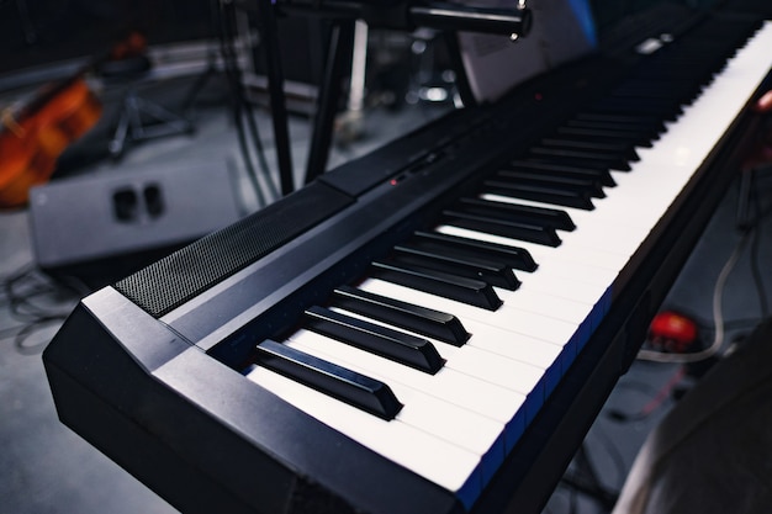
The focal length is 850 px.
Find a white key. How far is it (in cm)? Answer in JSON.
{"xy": [423, 381], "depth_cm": 44.3}
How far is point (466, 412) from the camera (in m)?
0.423
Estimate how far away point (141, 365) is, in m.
0.430
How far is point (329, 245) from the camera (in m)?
0.526
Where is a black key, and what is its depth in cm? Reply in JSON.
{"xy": [329, 379], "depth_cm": 44.0}
